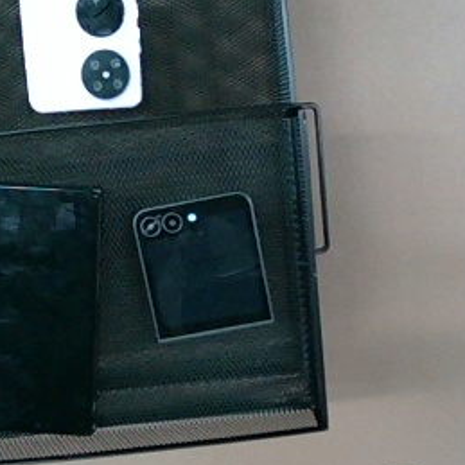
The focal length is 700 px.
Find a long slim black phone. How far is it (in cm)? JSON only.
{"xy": [42, 230], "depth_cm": 41.1}
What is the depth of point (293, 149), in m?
0.425
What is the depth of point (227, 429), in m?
0.433
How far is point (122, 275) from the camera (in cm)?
55.6
